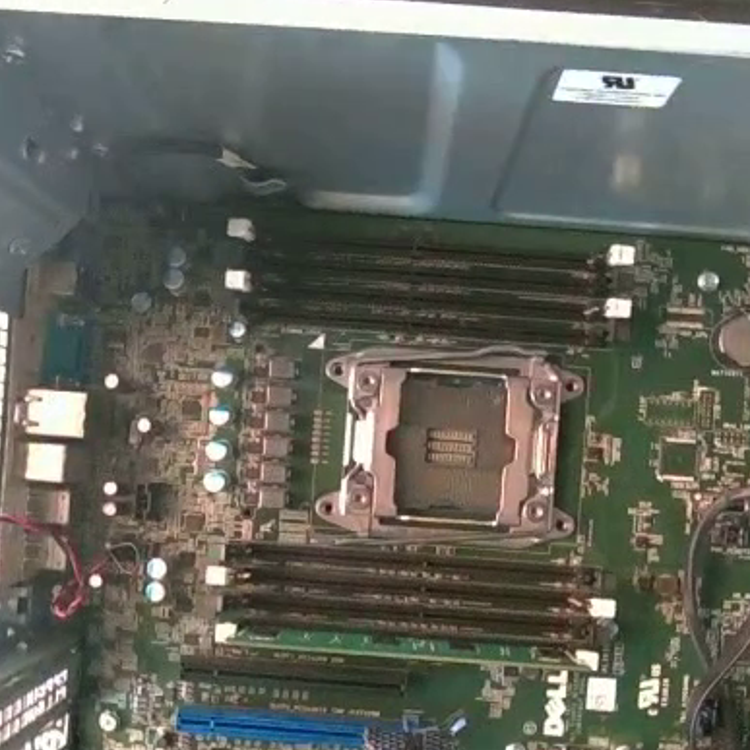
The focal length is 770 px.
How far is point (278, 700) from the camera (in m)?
0.31
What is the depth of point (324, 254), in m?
0.31
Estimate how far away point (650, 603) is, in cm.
30.6
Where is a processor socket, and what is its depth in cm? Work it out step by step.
Position in the image: (450, 433)
Edges: (346, 439), (555, 446)
Span in pixels = √((555 − 346)² + (446 − 439)²) = 209 px
Actual span ≈ 8.3 cm
Depth = focal length × actual span / span in pixels = 770 × 8.3 / 209 = 30.6 cm
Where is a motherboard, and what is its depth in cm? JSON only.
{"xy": [407, 458], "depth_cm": 30.6}
